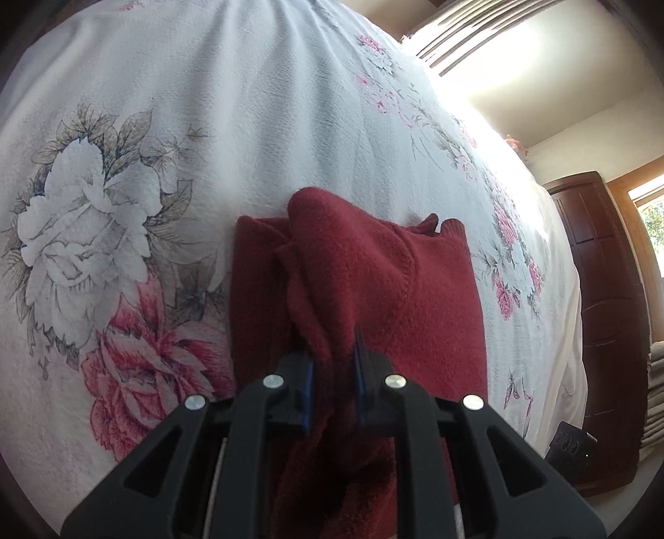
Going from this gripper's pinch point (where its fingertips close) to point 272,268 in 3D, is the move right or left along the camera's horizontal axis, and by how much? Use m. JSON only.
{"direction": "left", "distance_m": 0.035}

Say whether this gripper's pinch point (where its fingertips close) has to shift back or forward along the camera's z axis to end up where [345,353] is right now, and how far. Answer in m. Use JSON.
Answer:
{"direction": "back", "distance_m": 0.033}

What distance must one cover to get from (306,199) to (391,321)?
86 millimetres

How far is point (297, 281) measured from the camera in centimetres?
12.1

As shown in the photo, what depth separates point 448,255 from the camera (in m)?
0.24

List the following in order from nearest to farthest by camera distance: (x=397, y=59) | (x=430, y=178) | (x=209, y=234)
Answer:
(x=209, y=234)
(x=430, y=178)
(x=397, y=59)

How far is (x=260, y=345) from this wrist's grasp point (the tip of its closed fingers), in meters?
0.04

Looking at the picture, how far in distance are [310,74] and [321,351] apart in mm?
392

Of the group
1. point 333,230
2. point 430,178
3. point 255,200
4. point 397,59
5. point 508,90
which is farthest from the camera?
point 508,90

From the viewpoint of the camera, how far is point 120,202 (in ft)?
0.41

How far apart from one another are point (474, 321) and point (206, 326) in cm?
21.2

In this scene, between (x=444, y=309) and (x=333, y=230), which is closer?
(x=333, y=230)

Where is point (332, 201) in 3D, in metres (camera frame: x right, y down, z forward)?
(-0.001, -0.043, 0.148)

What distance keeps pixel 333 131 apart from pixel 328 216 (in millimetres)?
210

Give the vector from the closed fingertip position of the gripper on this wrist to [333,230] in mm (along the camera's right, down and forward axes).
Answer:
(0, -57, 0)

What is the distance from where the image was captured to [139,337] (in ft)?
0.36

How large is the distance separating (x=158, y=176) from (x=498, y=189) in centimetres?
80.9

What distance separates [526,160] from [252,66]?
198.4 cm

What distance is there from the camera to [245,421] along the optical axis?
0.184 feet

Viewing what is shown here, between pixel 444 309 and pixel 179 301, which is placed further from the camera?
pixel 444 309

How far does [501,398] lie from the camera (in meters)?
0.33

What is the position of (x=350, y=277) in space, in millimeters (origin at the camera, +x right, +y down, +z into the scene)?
(8, 2, 123)

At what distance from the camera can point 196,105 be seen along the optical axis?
0.577 feet

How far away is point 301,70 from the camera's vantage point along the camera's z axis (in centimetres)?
29.2

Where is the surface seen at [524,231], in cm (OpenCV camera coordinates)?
(63.6, -14.0, 66.9)

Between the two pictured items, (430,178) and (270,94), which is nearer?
(270,94)

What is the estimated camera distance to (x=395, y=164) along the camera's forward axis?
1.103 ft
